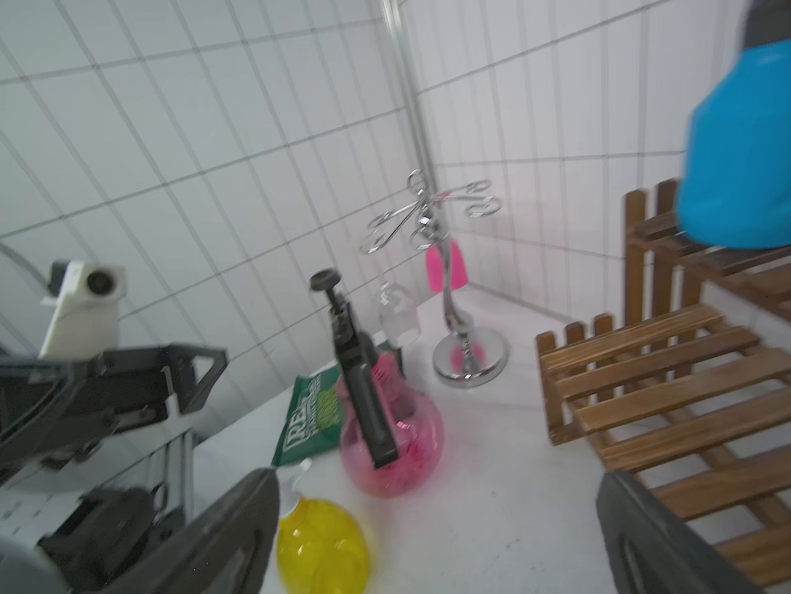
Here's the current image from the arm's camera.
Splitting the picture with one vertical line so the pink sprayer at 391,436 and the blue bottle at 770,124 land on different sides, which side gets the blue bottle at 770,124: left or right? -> right
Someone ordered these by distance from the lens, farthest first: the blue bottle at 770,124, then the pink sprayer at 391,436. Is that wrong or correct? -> wrong
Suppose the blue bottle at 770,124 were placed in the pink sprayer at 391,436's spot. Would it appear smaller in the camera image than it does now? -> yes
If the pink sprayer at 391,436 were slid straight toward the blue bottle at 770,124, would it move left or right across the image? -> right
